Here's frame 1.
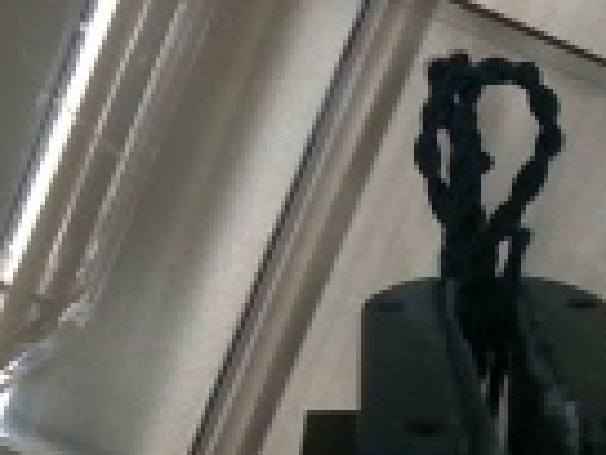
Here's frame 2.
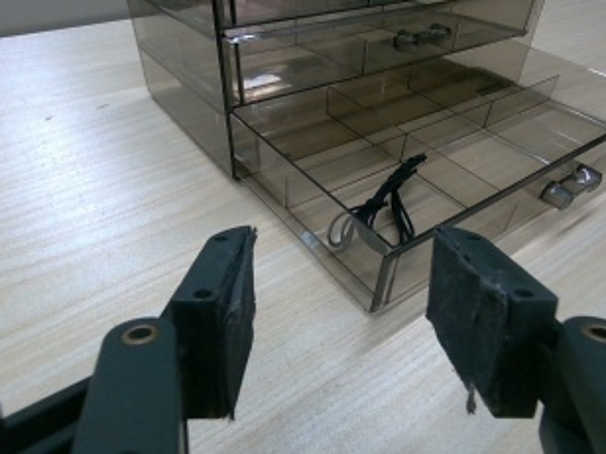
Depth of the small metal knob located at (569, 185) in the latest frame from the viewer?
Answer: 189 millimetres
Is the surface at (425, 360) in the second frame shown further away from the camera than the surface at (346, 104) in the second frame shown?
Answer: no
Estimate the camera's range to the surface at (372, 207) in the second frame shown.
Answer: 197 millimetres
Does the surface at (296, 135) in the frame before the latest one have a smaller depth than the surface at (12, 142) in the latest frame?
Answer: yes
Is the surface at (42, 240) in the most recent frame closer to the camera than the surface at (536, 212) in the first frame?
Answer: no
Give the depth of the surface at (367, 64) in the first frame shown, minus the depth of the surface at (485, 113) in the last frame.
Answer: -162 millimetres
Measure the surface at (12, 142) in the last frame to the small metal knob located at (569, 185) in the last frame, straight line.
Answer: 281 millimetres
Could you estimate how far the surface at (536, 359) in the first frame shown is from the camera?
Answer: 87 millimetres
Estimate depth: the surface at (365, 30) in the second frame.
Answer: 216 millimetres
